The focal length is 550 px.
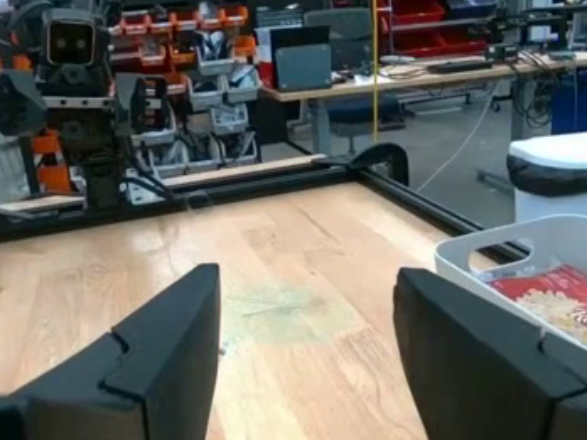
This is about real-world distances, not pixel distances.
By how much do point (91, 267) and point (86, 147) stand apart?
0.589 ft

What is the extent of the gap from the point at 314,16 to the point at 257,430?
2323mm

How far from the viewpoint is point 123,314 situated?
19.36 inches

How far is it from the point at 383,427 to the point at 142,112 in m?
0.363

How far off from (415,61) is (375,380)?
2.528m

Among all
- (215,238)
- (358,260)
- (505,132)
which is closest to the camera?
(358,260)

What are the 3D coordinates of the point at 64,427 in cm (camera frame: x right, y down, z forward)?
(-1.7, 1.5, 4.0)

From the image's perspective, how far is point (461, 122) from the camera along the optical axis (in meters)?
4.317

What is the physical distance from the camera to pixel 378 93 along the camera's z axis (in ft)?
7.771

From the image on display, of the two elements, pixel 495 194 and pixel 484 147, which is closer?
pixel 495 194

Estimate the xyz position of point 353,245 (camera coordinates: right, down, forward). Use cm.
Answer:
(6.3, 2.7, 59.8)

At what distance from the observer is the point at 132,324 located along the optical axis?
0.254 feet

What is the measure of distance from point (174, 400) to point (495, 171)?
11.005ft

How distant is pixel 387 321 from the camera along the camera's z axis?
17.98 inches

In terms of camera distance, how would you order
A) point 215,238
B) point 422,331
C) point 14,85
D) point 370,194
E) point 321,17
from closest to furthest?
point 422,331
point 14,85
point 215,238
point 370,194
point 321,17

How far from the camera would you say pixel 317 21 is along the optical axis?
7.790ft

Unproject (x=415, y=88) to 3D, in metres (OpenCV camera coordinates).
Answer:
(0.514, -0.558, 2.346)

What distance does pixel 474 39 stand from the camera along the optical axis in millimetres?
3777

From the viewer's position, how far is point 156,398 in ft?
0.206

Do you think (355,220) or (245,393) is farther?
(355,220)

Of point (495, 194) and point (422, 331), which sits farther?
point (495, 194)

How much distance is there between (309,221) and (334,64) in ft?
6.172

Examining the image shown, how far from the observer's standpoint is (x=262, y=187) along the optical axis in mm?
777
